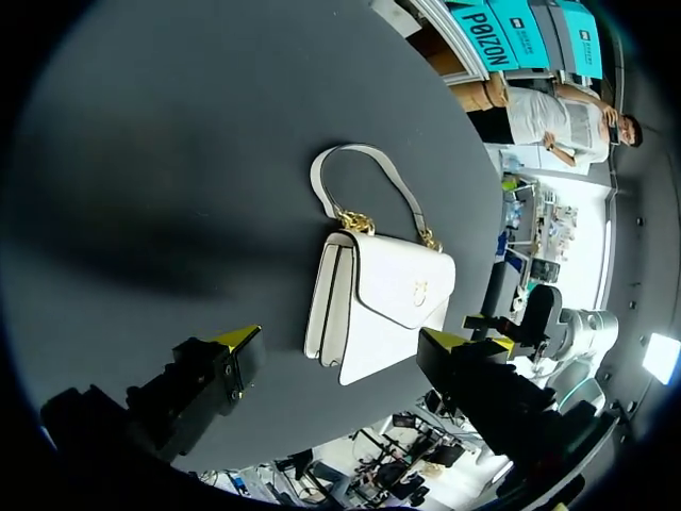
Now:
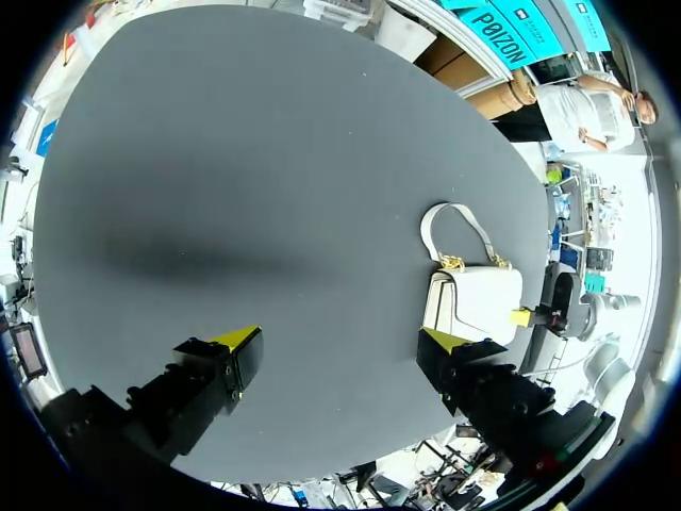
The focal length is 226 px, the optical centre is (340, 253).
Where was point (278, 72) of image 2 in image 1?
out of view
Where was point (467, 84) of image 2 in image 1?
[442, 75]
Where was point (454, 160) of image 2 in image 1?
[413, 116]
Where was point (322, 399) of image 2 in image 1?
hidden
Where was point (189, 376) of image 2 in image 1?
on the gripper
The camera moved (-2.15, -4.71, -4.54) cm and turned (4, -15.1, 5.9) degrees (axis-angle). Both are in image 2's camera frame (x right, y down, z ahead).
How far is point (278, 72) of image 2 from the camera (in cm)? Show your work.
In image 1: out of view, so can't triangulate
Estimated depth ≈ 17.9 cm
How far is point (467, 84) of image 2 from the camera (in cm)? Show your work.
In image 1: (442, 75)
Lens distortion: too large to triangulate
Estimated depth ≈ 69.4 cm
